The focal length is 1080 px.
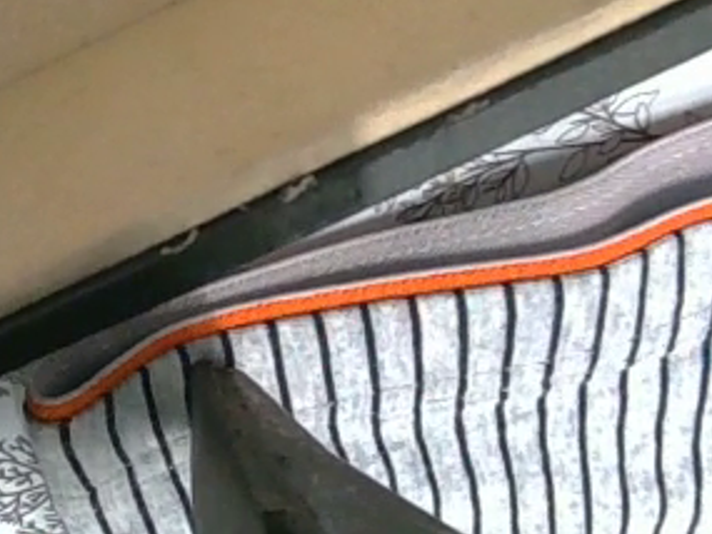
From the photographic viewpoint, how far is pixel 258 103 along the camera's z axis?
9.4cm

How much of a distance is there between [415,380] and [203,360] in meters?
0.04

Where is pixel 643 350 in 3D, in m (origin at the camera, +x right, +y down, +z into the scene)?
(0.042, 0.013, 0.179)

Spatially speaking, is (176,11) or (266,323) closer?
(176,11)

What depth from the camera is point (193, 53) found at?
108mm

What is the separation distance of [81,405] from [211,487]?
0.04 meters

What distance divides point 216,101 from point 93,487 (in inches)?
3.12

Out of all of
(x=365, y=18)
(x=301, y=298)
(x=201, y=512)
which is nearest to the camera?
(x=365, y=18)

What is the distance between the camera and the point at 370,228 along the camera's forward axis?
0.498 ft

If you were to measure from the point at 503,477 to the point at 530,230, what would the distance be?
4.6cm

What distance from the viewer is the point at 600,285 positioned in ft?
0.55

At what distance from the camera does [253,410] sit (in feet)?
0.39

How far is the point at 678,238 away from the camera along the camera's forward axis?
169mm

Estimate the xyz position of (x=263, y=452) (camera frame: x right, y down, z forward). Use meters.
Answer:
(-0.009, 0.018, 0.105)

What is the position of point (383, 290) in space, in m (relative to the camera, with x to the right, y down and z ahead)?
(0.003, 0.003, 0.156)

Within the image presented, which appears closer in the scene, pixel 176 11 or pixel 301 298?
pixel 176 11

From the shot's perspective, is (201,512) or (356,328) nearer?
(201,512)

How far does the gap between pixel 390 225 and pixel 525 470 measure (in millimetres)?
55

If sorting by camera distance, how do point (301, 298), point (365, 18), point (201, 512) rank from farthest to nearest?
point (301, 298) → point (201, 512) → point (365, 18)

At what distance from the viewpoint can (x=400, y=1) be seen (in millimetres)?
102

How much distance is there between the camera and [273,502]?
0.09 m

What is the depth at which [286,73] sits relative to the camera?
0.10m

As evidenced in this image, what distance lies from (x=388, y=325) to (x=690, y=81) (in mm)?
52
